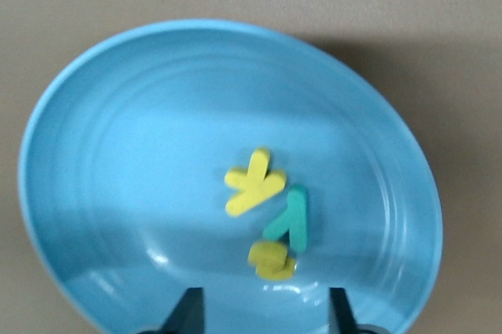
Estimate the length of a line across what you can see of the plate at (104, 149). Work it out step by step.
Actual size ≈ 18.9 cm
Edges: (35, 108), (429, 297)
Size in pixels = sqrt((429 - 35)^2 + (297 - 108)^2) = 437 px
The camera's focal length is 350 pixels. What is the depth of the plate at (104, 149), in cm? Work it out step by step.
Distance from the camera = focal length * actual size / size in pixels = 350 * 18.9 / 437 = 15.1 cm
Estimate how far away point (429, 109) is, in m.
0.154
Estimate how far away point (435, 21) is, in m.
0.140
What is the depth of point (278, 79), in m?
0.145
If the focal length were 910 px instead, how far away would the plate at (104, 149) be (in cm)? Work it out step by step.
Distance from the camera = focal length * actual size / size in pixels = 910 * 18.9 / 437 = 39.4 cm
